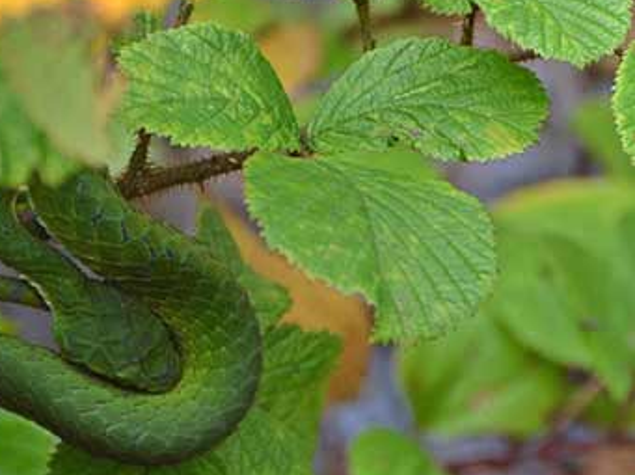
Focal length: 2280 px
the dark green leaf at pixel 285,427-the leaf stem at pixel 364,17 closer to camera - the leaf stem
depth at the green leaf at pixel 378,235 - 548mm
the green leaf at pixel 378,235 len - 65mm
